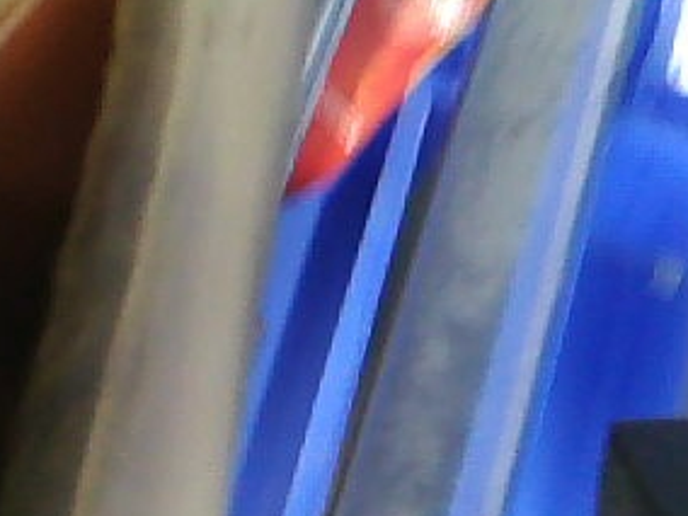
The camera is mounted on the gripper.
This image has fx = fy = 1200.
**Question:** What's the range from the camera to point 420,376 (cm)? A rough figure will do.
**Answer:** 30 cm.

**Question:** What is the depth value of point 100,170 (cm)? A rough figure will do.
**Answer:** 11 cm.

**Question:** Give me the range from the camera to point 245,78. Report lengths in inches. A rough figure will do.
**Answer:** 5 in.

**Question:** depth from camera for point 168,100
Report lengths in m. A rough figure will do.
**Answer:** 0.12 m.

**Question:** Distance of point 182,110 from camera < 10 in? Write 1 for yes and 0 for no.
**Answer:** 1

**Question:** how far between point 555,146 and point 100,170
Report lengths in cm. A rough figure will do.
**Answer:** 23 cm.

